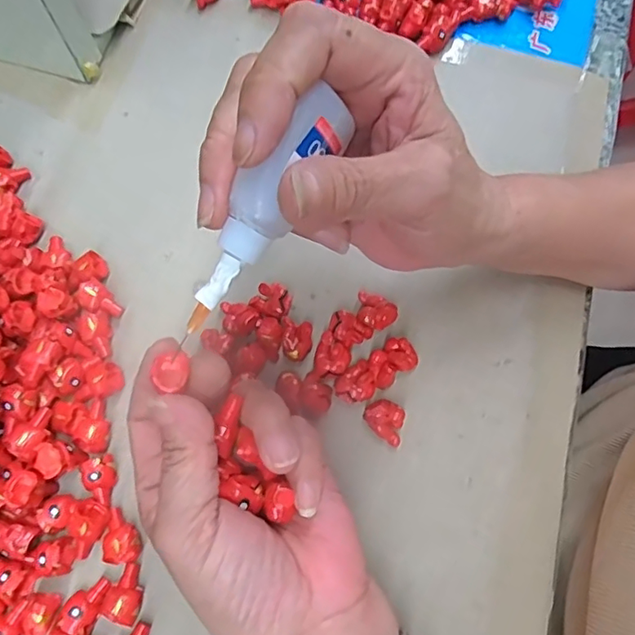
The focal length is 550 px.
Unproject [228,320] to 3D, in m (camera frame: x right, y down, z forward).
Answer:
(-0.047, 0.002, 0.292)

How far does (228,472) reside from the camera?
22.6 cm

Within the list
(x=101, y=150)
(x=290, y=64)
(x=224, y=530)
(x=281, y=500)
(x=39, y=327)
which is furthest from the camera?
(x=101, y=150)

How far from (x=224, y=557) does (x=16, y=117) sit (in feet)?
1.011

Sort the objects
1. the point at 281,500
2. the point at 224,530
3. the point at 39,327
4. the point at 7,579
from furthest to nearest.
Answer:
the point at 39,327 > the point at 7,579 > the point at 281,500 > the point at 224,530

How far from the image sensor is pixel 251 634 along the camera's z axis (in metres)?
0.194

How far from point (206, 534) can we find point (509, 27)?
0.363m

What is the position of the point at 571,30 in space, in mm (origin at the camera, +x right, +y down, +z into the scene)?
(172, -194, 369)

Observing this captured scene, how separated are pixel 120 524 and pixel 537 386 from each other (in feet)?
0.747

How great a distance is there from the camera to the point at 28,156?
0.342 meters

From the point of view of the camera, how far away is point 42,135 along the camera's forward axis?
0.346 m

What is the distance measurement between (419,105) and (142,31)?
0.267 metres

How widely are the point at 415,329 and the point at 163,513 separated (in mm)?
161

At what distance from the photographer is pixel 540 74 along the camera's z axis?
1.181ft

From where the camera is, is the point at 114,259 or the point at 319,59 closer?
the point at 319,59

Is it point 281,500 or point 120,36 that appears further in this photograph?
point 120,36

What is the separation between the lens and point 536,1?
1.179 ft

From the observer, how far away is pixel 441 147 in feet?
0.600

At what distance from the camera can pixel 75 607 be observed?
0.250m

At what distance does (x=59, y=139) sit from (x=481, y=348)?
0.288m

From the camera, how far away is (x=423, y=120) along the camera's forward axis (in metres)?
0.186

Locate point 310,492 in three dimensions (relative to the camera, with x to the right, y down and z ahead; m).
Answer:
(-0.003, 0.069, 0.214)

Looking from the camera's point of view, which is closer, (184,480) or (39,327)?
(184,480)
